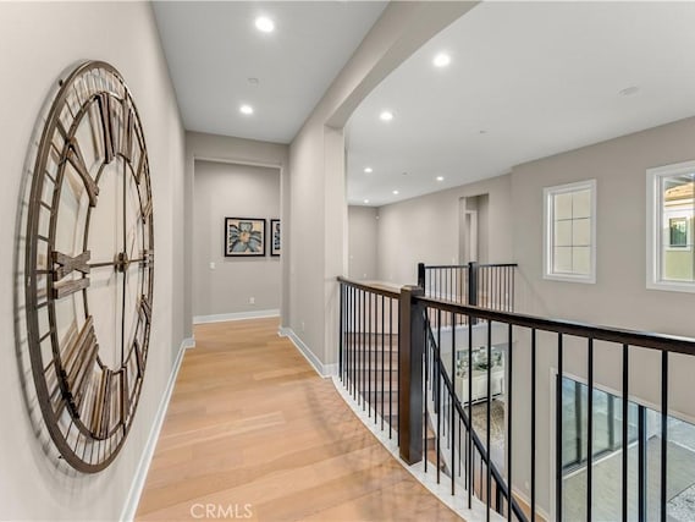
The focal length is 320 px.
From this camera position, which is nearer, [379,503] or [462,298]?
[379,503]

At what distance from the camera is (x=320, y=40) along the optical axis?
258cm

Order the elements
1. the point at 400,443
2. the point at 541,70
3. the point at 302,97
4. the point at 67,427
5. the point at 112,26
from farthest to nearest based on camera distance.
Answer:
the point at 302,97
the point at 541,70
the point at 400,443
the point at 112,26
the point at 67,427

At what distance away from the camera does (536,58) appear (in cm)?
261

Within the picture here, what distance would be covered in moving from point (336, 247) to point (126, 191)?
2073 millimetres

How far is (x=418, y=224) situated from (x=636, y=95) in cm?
648

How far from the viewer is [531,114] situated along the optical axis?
146 inches

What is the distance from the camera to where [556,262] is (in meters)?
5.35

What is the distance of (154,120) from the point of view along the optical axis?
2330mm

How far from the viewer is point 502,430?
7.76 meters

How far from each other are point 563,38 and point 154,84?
9.95 feet

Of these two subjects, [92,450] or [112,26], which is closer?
[92,450]

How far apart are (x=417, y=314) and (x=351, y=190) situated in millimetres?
6957

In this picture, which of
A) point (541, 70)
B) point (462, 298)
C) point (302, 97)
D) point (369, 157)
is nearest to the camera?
point (541, 70)

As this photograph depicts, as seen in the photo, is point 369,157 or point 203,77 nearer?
point 203,77

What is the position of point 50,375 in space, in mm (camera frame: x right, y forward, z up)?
(-803, 918, -311)

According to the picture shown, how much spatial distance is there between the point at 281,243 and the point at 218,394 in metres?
2.54

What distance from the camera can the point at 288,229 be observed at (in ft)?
16.4

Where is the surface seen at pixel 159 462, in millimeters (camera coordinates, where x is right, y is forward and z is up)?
(-1178, 2097, -1270)

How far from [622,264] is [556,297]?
3.67 feet

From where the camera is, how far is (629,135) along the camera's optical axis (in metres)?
4.21

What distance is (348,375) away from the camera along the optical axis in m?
3.21

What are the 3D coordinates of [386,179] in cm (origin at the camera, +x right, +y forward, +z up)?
(92, 734, 188)
